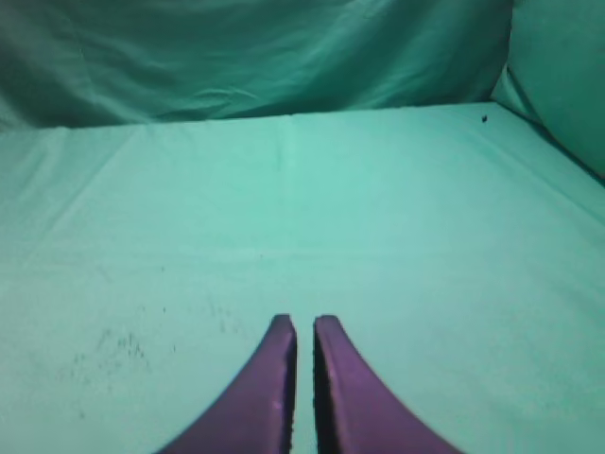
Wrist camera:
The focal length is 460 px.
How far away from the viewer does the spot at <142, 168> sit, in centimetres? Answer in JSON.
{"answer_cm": 58.5}
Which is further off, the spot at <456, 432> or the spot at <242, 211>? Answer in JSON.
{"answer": "spot at <242, 211>"}
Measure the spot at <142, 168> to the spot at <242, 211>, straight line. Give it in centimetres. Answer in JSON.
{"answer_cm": 18.5}
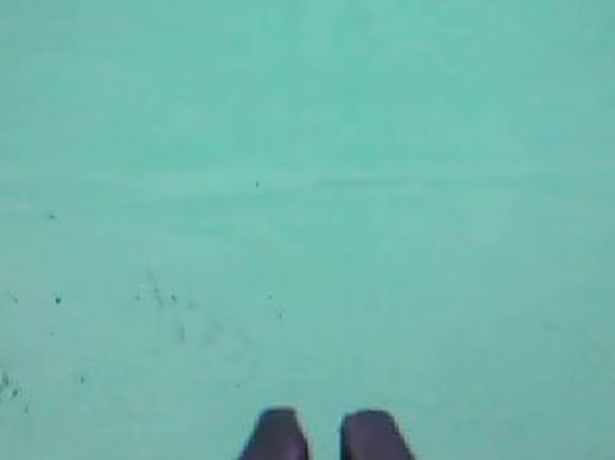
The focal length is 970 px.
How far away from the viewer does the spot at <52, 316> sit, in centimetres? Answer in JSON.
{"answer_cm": 35.5}
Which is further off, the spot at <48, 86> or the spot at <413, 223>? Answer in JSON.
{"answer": "spot at <48, 86>"}
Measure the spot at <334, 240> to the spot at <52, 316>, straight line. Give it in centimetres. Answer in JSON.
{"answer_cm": 10.6}
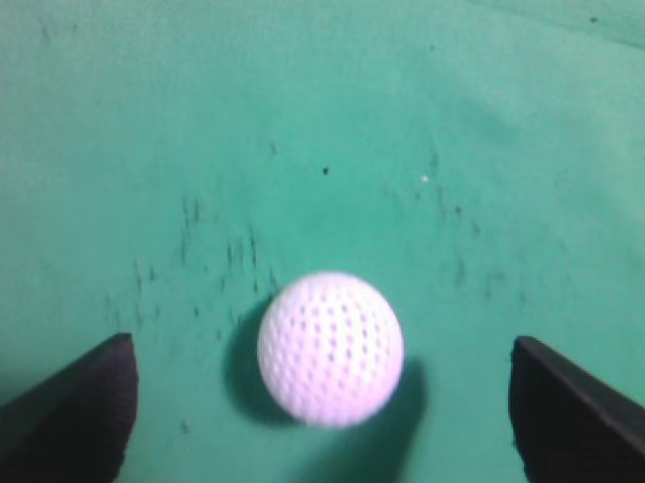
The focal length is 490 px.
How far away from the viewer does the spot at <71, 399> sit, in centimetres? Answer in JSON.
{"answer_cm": 8.8}
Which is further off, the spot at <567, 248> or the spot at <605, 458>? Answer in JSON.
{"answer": "spot at <567, 248>"}
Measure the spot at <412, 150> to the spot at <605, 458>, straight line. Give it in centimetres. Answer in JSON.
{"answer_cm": 9.7}
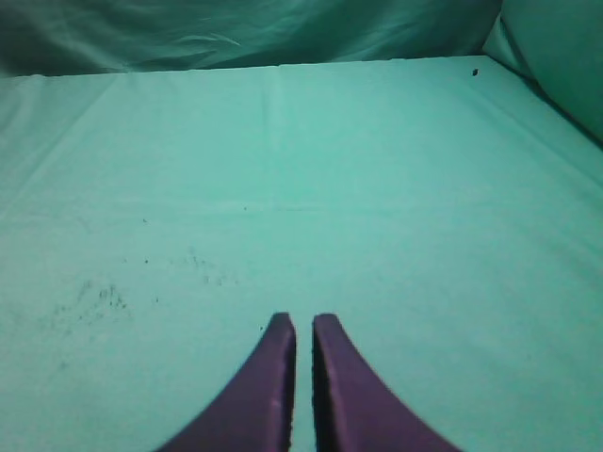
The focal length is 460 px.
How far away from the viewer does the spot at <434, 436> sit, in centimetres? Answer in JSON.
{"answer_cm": 6.7}
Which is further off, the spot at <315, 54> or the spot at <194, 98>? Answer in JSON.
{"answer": "spot at <315, 54>"}
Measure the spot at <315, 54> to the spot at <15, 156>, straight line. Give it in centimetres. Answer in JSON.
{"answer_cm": 41.8}
